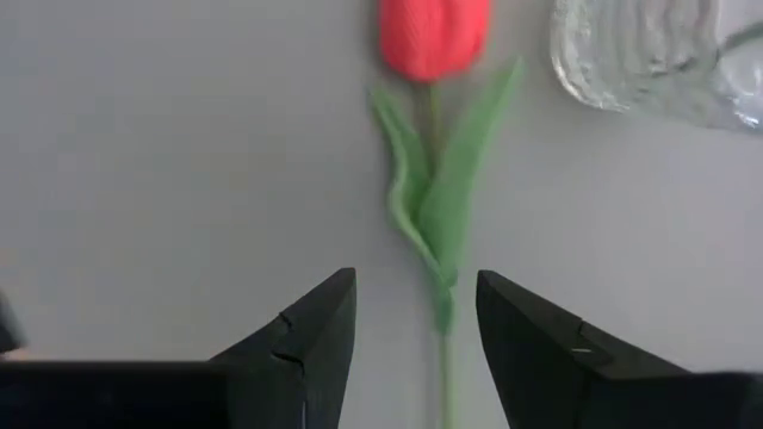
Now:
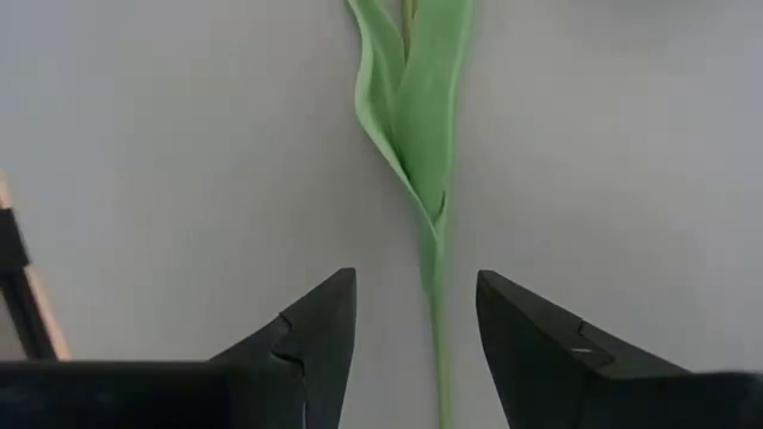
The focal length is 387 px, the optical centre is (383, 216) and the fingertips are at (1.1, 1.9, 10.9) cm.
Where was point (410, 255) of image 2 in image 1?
[422, 304]
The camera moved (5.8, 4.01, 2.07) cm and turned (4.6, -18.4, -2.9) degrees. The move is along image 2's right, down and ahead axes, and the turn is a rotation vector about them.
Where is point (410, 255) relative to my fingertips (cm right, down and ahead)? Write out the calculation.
Same point in image 1: (422, 304)
Lens distortion: small
Corrected for the turn = (422, 304) rotated by (-4.6, 18.4, 2.9) degrees = (553, 353)
Parallax in x = 553 − 410 = 143 px
Pixels from centre = 553 − 383 = 170 px
Depth = (focal length × move right − pixels from centre × move ahead) / parallax = (387 × 5.8 − 170 × 2.07) / 143 = (2244.6 − 351.9) / 143 = 1892.7 / 143 = 13.2 cm
Right of the camera = (x − centre x) × depth / focal length = (410 − 383) × 13.2 / 387 = 0.9 cm
Down from the camera = (y − centre y) × depth / focal length = (255 − 216) × 13.2 / 387 = 1.3 cm
Offset = (right, down, depth) − fingertips = (0.9, 1.3, 13.2) − (1.1, 1.9, 10.9) = (-0.2, -0.6, 2.3) cm
Between the fingers? no
